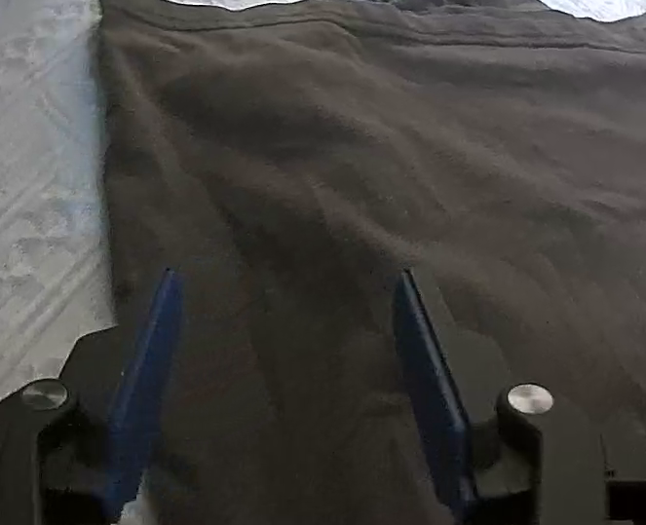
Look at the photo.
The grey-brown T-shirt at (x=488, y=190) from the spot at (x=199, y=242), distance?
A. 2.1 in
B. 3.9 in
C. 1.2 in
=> B. 3.9 in
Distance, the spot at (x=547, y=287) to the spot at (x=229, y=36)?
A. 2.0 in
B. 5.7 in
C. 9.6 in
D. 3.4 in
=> B. 5.7 in
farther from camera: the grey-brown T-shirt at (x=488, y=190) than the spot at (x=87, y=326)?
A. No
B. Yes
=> B. Yes
